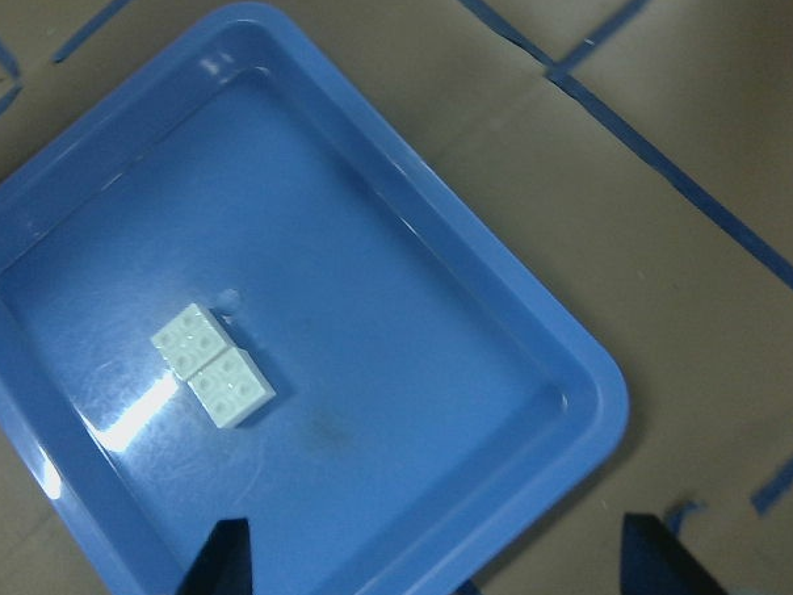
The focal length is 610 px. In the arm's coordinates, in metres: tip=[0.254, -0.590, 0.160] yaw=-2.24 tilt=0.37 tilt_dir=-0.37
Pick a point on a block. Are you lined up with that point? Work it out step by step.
Block: pixel (231, 388)
Where the gripper would land: (450, 502)
Offset right in the image ≈ -0.115 m
Offset up in the image ≈ 0.061 m
Image right, in the arm's axes = (cos(yaw), sin(yaw)) = (cos(-2.24), sin(-2.24)) = (-0.620, -0.784)
Image up, in the arm's axes = (-sin(yaw), cos(yaw)) = (0.784, -0.620)
Move = offset right × image right + offset up × image up = -0.115 × (-0.620, -0.784) + 0.061 × (0.784, -0.620) = (0.119, 0.052) m
New position = tip + move = (0.254, -0.590) + (0.119, 0.052) = (0.373, -0.538) m
Distance to move = √(0.119² + 0.052²) = 0.130 m
Lined up (within 0.02 m)? 0.130 ≥ 0.02, so no
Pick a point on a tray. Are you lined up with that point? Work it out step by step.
Tray: pixel (234, 181)
Where the gripper would land: (450, 502)
Offset right in the image ≈ -0.123 m
Offset up in the image ≈ 0.188 m
Image right, in the arm's axes = (cos(yaw), sin(yaw)) = (cos(-2.24), sin(-2.24)) = (-0.620, -0.784)
Image up, in the arm's axes = (-sin(yaw), cos(yaw)) = (0.784, -0.620)
Move = offset right × image right + offset up × image up = -0.123 × (-0.620, -0.784) + 0.188 × (0.784, -0.620) = (0.224, -0.020) m
New position = tip + move = (0.254, -0.590) + (0.224, -0.020) = (0.478, -0.610) m
Distance to move = √(0.224² + (-0.020)²) = 0.225 m
Lined up (within 0.02 m)? 0.225 ≥ 0.02, so no
